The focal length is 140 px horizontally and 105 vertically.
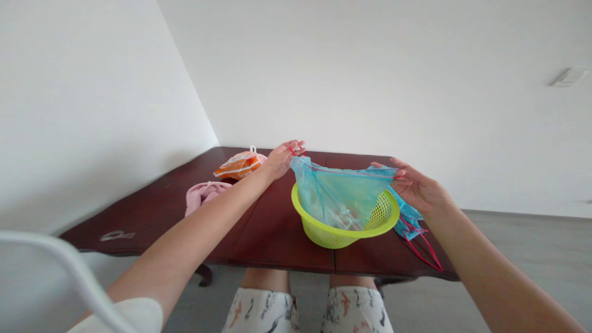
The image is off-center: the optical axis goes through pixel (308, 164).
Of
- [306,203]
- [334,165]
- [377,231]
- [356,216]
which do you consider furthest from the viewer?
[334,165]

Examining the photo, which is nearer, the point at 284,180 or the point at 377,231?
the point at 377,231

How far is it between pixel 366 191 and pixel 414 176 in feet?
0.365

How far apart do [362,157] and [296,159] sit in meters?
0.616

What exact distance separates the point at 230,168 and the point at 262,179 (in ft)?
1.202

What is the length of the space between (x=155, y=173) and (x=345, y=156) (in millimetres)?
984

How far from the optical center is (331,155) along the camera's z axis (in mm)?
932

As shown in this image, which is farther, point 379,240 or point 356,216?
point 379,240

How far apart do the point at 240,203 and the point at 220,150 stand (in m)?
1.079

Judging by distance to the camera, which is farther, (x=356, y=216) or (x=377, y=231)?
(x=356, y=216)

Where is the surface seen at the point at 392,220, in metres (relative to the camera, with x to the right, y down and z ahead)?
(0.176, 0.157, 0.301)

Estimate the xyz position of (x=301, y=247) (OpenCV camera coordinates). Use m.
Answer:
(-0.019, 0.325, 0.424)

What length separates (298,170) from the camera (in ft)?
1.181

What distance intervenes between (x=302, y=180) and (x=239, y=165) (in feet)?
1.349

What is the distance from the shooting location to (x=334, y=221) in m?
0.376

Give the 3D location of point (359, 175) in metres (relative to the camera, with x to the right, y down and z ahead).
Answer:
(0.122, 0.035, 0.345)

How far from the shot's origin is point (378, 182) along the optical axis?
1.113ft

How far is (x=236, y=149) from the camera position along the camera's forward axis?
4.470 ft

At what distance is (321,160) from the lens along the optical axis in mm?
956

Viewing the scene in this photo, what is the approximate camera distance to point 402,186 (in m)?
0.342

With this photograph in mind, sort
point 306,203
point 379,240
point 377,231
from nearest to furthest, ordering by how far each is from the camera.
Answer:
point 377,231
point 306,203
point 379,240

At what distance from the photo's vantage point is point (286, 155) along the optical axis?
39.3cm

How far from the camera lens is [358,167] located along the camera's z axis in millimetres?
880
